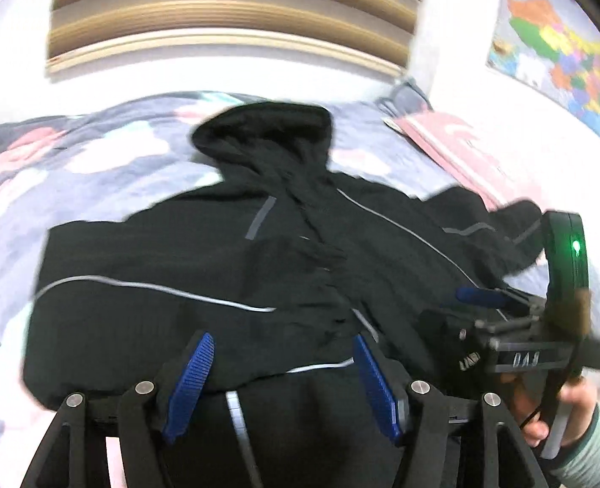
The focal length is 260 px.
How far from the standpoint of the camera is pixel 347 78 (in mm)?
917

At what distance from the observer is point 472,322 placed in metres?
0.150

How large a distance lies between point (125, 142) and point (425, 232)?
648mm

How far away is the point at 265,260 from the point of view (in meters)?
0.286

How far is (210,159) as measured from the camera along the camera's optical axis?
47.4 centimetres

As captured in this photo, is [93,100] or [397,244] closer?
[397,244]

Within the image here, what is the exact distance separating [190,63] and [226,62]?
0.122m

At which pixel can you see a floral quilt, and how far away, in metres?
[92,159], 0.398 metres

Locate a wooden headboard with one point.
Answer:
(223, 23)

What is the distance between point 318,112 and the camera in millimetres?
482

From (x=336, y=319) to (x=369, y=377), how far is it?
161mm

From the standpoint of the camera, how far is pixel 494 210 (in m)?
0.559

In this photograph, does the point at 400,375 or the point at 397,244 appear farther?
the point at 397,244

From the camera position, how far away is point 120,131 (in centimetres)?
52.2

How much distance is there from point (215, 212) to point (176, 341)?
0.631 feet

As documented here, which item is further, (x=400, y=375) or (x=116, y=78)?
(x=116, y=78)

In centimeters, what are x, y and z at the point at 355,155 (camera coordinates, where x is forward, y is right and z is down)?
(63.1, 14.1, -22.5)

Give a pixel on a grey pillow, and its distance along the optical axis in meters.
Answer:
(406,95), 0.924 meters

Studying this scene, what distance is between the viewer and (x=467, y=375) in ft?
0.647

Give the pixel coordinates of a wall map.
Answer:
[561,39]

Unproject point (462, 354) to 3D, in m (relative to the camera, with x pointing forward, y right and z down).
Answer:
(0.216, 0.171, 0.110)
